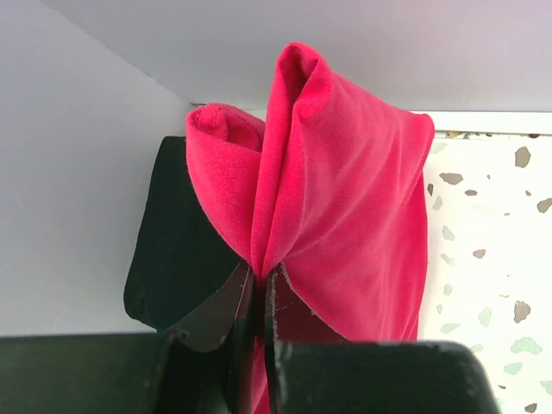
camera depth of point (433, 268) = 0.323 metres
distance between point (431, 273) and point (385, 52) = 0.206 metres
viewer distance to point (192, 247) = 0.347 metres
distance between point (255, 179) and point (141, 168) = 0.368 metres
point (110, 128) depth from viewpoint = 0.395 metres
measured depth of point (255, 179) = 0.120 metres
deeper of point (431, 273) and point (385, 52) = Point (431, 273)
